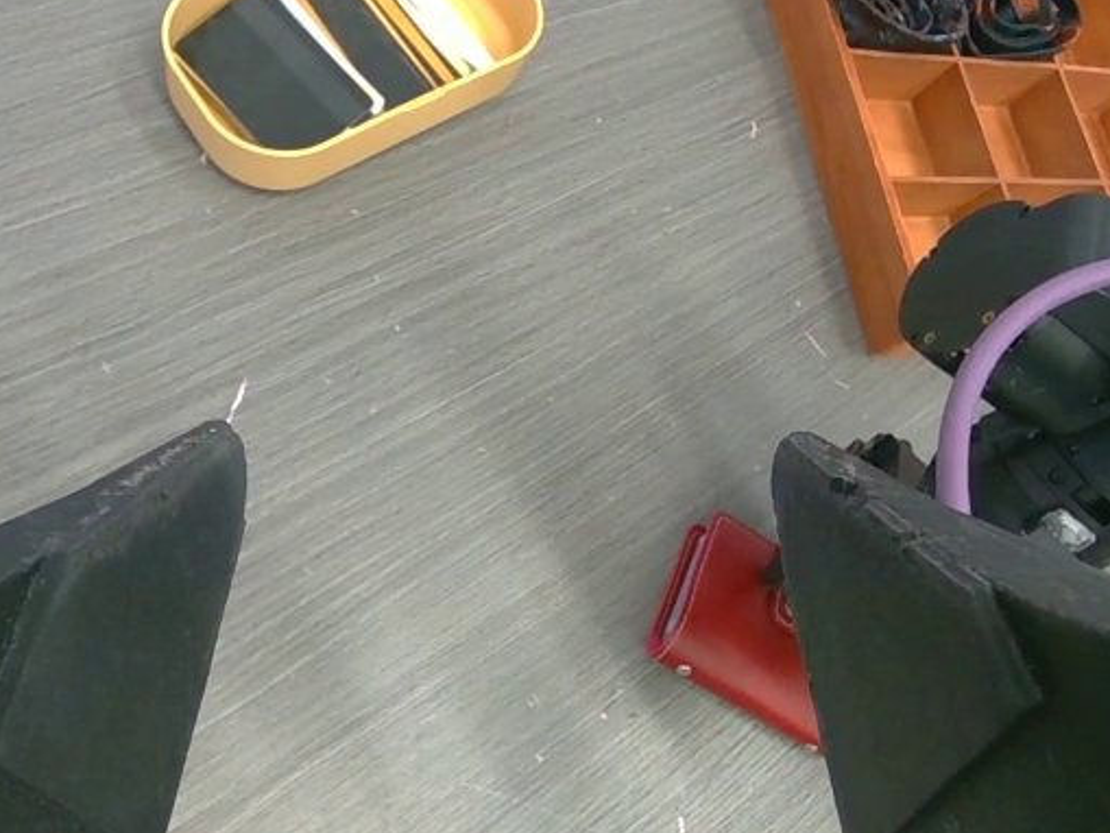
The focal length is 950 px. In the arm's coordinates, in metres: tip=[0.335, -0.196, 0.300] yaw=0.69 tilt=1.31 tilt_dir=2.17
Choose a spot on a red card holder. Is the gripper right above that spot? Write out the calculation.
Red card holder: at (722, 631)
Spot straight below the gripper: (312, 637)
Offset right in the picture: about 0.180 m
Offset up in the picture: about 0.006 m
Picture right, in the arm's axes = (cos(yaw), sin(yaw)) = (cos(0.69), sin(0.69)) = (0.771, 0.637)
Picture up, in the arm's axes = (-sin(yaw), cos(yaw)) = (-0.637, 0.771)
Move = offset right * picture right + offset up * picture up = 0.180 * (0.771, 0.637) + 0.006 * (-0.637, 0.771) = (0.135, 0.119) m
Goal = tip + move = (0.335, -0.196) + (0.135, 0.119) = (0.470, -0.077) m
Length of the move = sqrt(0.135^2 + 0.119^2) = 0.180 m
Lined up (within 0.02 m)? 0.180 >= 0.02, so no
